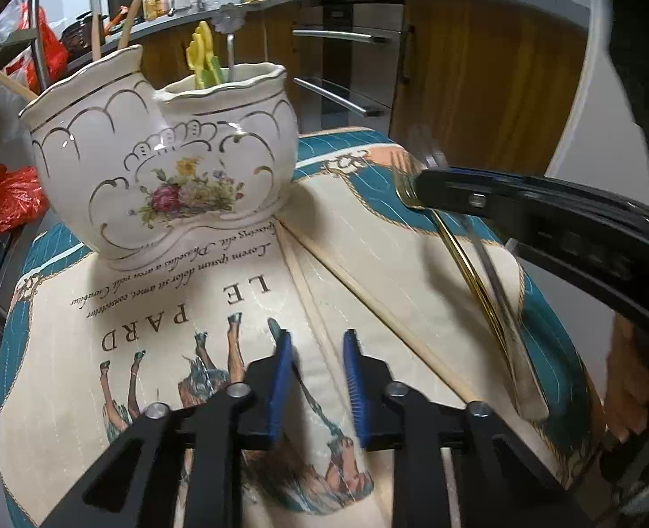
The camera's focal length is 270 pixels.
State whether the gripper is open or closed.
It is open.

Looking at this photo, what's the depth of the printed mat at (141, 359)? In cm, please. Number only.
11.4

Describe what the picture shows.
A black gripper reaches over a printed mat with a blue border, which holds a white floral utensil holder, a pale wooden stick and metal cutlery, with kitchen cabinets behind.

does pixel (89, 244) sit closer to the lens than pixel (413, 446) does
No

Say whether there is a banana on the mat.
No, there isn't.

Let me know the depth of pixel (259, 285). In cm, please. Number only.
14.9

